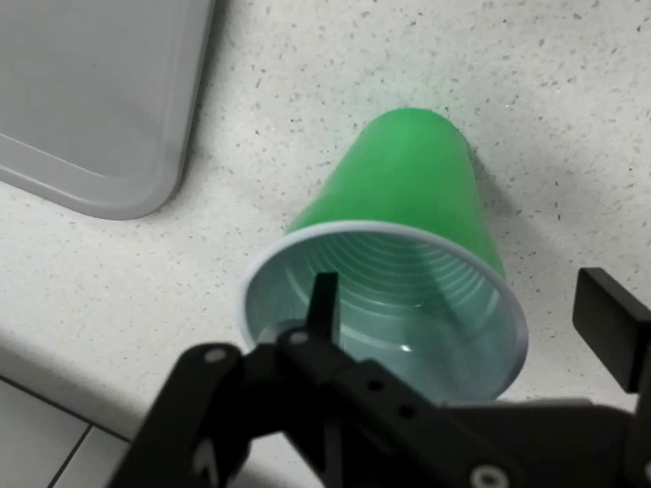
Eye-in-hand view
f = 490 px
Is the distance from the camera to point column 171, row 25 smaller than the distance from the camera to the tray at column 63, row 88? yes
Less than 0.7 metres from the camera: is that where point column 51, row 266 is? yes
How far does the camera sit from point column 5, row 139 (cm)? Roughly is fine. 30 centimetres
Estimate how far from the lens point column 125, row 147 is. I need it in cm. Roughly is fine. 28 centimetres
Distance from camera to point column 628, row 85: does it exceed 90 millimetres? yes
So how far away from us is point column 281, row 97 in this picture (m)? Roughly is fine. 0.24 metres
